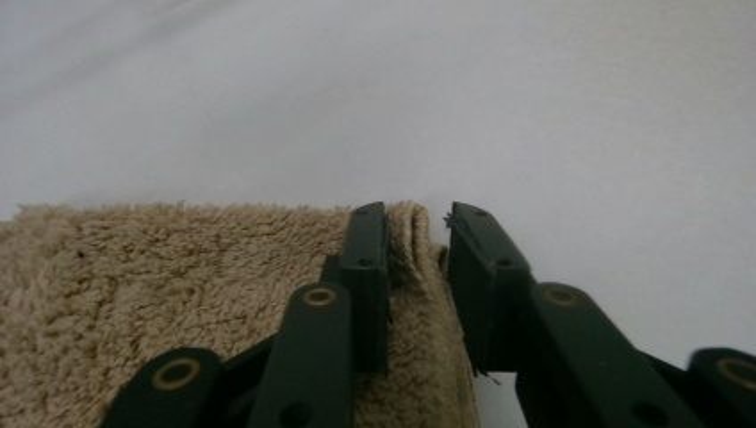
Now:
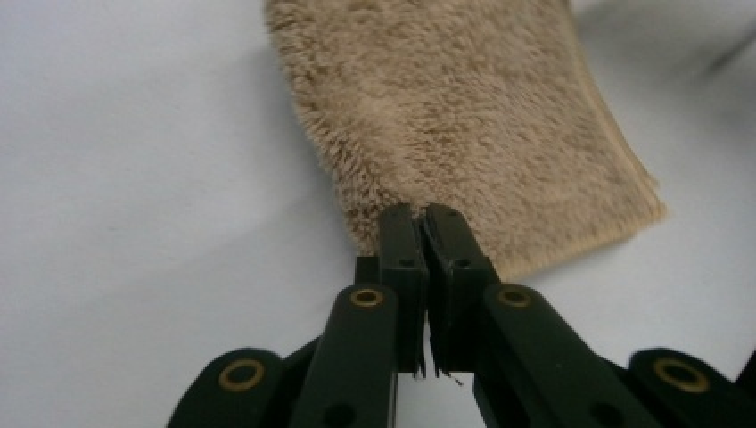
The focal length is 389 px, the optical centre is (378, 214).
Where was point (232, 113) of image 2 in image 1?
[336, 183]
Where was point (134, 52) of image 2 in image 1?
[237, 133]
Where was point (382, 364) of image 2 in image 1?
on the gripper
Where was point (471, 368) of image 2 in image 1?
on the gripper
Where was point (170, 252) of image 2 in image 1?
hidden
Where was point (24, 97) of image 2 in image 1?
[148, 195]
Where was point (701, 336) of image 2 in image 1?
out of view
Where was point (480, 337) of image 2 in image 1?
on the gripper
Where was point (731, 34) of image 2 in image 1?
out of view
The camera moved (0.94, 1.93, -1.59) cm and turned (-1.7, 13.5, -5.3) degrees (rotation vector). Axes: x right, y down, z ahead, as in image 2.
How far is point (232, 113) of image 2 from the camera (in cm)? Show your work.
Match in image 1: (336, 183)
Lens distortion: small
Corrected for the turn = (336, 183) rotated by (1.7, -13.5, 5.3) degrees = (243, 161)
Shift in y = 161 - 113 = 48 px
Pixels from centre = 161 - 214 = -53 px
Depth = (focal length * move down - pixels from centre * move ahead) / shift = (389 * 1.93 - (-53) * (-1.59)) / 48 = (750.77 - 84.27) / 48 = 666.5 / 48 = 13.9 cm
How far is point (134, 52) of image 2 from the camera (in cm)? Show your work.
Match in image 1: (237, 133)
Lens distortion: small
Corrected for the turn = (237, 133) rotated by (1.7, -13.5, 5.3) degrees = (130, 91)
Shift in y = 91 - 52 = 39 px
Pixels from centre = 91 - 214 = -123 px
Depth = (focal length * move down - pixels from centre * move ahead) / shift = (389 * 1.93 - (-123) * (-1.59)) / 39 = (750.77 - 195.57) / 39 = 555.2 / 39 = 14.2 cm
